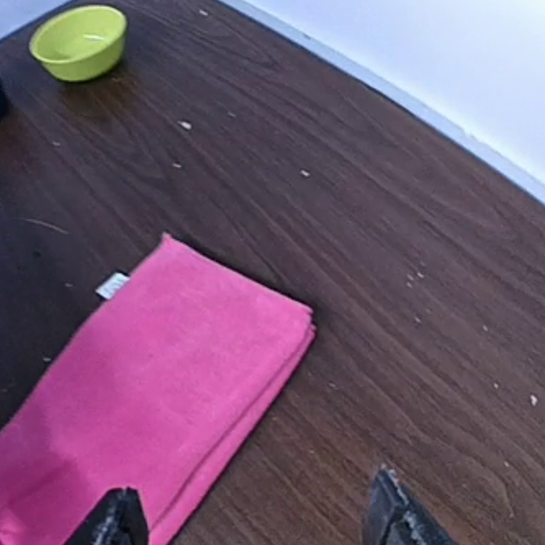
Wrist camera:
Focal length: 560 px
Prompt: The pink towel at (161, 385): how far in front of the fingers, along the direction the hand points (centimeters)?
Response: 24.3 centimeters ahead.

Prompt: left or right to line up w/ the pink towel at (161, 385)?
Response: Going by the photo, left.

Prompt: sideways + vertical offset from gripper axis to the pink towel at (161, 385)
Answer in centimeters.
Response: Move 6.5 centimeters to the left and 17.9 centimeters down.

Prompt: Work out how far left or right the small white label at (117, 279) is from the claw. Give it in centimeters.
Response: Best guess: 11.2 centimeters to the left.

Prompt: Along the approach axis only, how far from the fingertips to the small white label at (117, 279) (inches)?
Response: 13.2 inches forward.

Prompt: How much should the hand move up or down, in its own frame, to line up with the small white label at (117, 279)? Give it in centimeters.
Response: Move 14.4 centimeters down.

